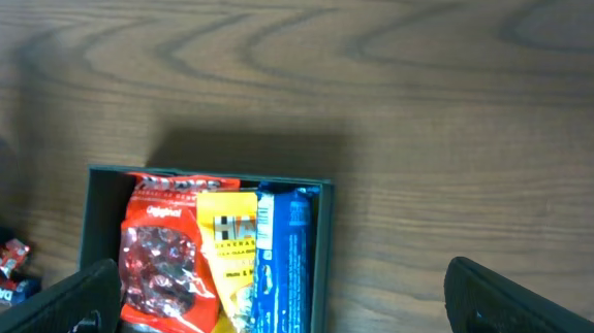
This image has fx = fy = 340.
Is the yellow packet @ x=226, y=209 positioned less than 3.8 inches from the arm's fingertips?
no
fingertips to the small box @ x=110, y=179, forward component along the gripper's pointing direction only? Write numbers in words.
seven inches
What lateral correction lines the TCP up with the small box? Write numbers in words.
six inches to the left
Going 2 inches along the direction the fingers point: short of the blue wrapper @ x=282, y=277 still?
yes
